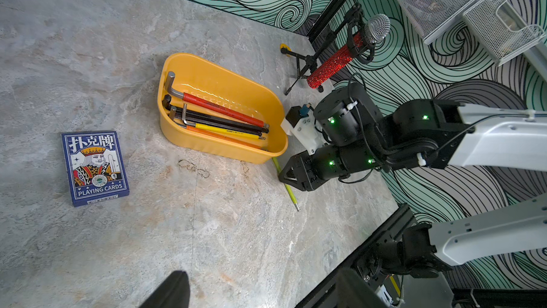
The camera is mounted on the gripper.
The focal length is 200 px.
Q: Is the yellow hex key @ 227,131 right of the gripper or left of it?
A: Left.
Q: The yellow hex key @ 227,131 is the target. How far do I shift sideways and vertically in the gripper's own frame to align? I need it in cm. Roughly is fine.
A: Left 7 cm, then down 5 cm.
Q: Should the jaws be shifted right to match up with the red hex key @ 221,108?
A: No.
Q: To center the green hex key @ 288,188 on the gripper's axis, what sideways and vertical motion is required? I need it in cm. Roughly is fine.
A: Right 6 cm, then down 16 cm.
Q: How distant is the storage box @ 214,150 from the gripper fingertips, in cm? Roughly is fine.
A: 30 cm.
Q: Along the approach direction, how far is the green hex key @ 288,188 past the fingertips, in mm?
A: 310 mm.
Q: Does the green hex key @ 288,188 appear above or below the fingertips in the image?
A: Above.
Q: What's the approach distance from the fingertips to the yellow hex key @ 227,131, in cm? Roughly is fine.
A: 35 cm.
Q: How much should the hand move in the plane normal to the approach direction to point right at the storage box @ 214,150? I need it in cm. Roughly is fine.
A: Left 9 cm, then down 6 cm.
